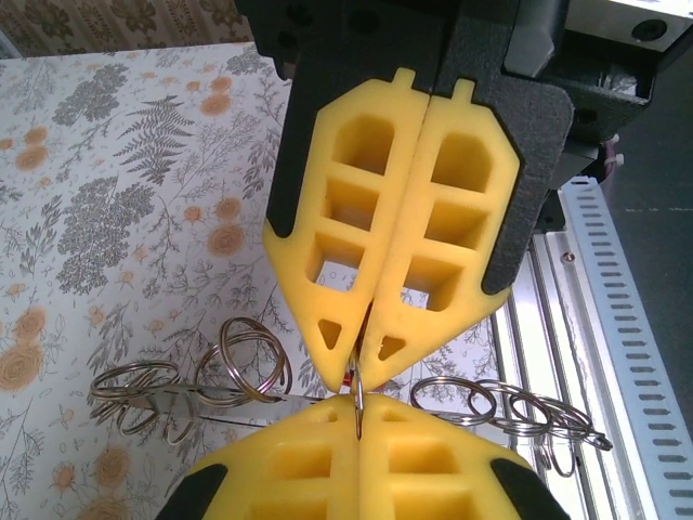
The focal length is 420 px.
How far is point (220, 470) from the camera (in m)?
0.06
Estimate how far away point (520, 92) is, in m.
0.08
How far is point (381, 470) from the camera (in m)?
0.06
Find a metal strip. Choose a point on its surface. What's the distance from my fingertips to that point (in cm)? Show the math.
Where the fingertips would meet: pixel (358, 415), depth: about 9.4 cm
Metal strip: pixel (657, 427), depth: about 31.6 cm
Ahead = object depth - fingertip depth = 31.6 - 9.4 = 22.2 cm
Right of the fingertips: about 23.1 cm
Down from the fingertips: about 9.2 cm
Straight-line distance = sqrt(ahead^2 + right^2 + down^2) = sqrt(22.2^2 + 23.1^2 + 9.2^2) = 33.3 cm
